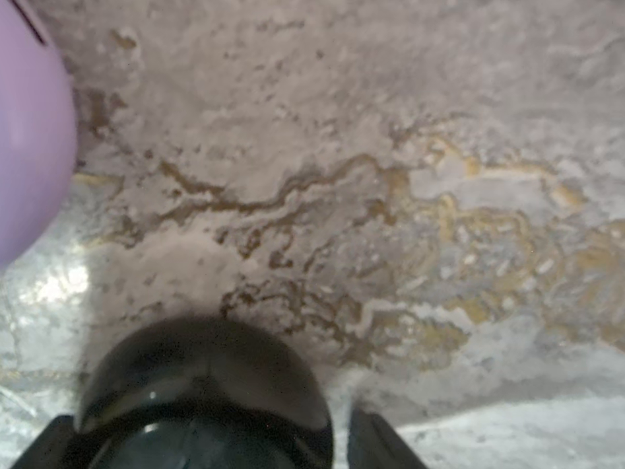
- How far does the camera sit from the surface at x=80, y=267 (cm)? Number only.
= 7.9
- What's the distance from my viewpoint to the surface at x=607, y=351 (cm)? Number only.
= 10.5
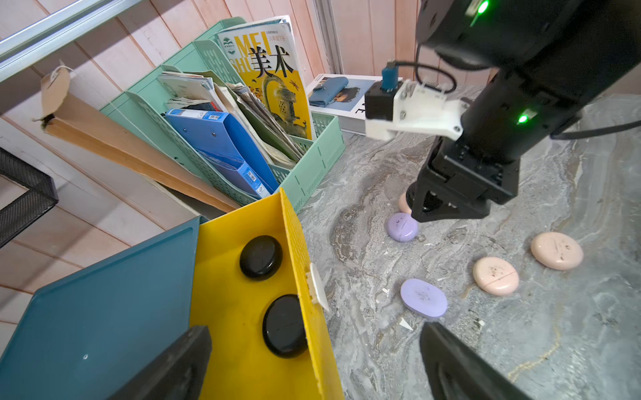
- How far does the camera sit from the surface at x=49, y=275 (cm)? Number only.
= 41.2
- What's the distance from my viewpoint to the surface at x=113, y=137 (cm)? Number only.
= 26.4
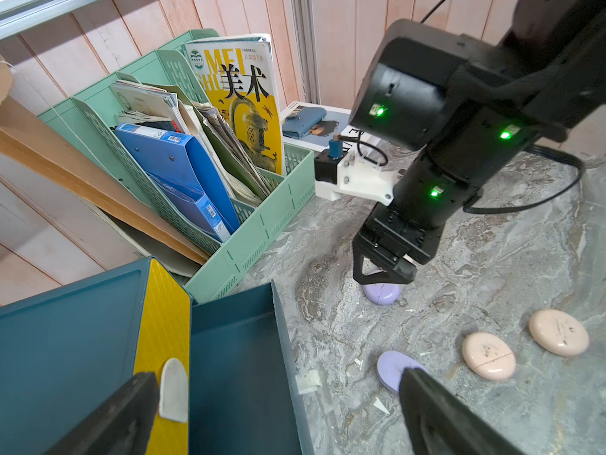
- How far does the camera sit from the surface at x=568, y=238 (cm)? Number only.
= 40.8
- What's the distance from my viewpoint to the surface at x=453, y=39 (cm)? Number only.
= 16.6
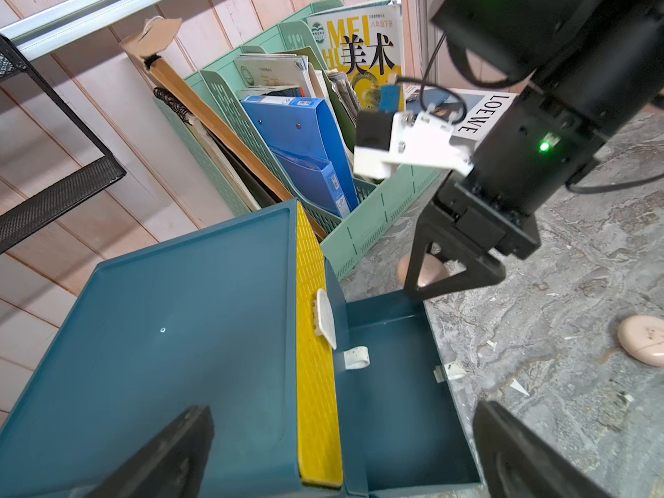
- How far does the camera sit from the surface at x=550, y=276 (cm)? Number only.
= 34.8
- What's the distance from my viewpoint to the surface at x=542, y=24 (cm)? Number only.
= 11.1
